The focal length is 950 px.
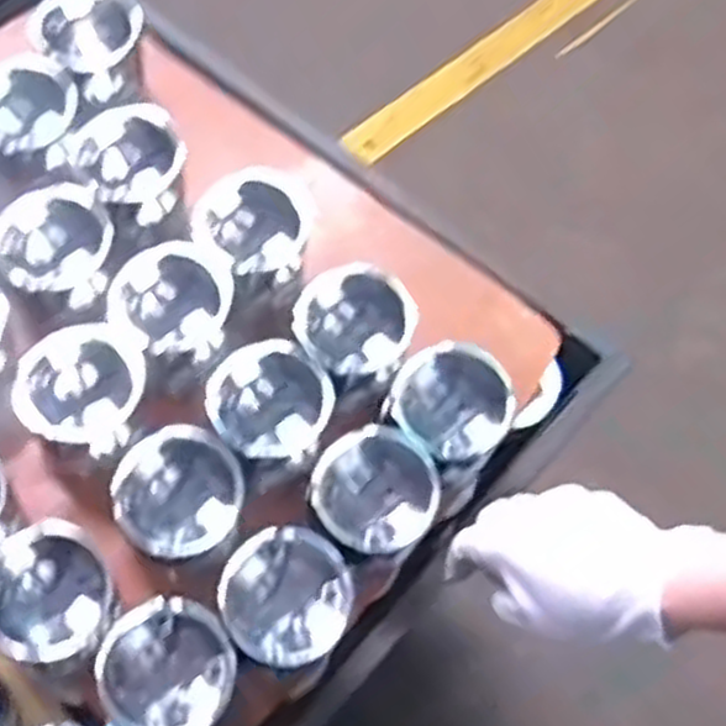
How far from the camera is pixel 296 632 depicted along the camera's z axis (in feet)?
2.201

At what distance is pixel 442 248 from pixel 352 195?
0.100 metres

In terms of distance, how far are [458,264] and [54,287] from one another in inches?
14.36

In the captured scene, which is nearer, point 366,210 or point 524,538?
point 524,538

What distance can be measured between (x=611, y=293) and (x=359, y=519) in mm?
1145

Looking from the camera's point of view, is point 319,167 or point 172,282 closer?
point 172,282

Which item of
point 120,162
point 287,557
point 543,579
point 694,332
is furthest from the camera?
point 694,332

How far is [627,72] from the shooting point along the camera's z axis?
2076 mm

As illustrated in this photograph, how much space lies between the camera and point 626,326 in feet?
5.398

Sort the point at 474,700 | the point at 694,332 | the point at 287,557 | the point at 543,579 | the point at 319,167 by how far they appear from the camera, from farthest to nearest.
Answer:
the point at 694,332
the point at 474,700
the point at 319,167
the point at 287,557
the point at 543,579

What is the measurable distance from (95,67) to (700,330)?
3.567 feet

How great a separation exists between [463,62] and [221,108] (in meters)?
1.195

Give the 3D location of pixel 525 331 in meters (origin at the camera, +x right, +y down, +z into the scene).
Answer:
(0.144, -0.025, 0.891)

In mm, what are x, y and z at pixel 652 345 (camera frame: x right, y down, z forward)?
(458, -22, 1602)

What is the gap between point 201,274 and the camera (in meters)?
0.772

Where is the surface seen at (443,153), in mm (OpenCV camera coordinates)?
(141, -378, 1839)

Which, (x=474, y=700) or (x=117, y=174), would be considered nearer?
(x=117, y=174)

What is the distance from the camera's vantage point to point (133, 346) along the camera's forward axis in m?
0.735

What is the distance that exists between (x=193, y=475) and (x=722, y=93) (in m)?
1.812

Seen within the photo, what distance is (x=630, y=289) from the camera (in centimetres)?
176.0

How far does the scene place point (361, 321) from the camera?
2.695 feet

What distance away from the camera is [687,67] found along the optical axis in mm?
2189

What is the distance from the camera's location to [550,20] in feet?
6.398
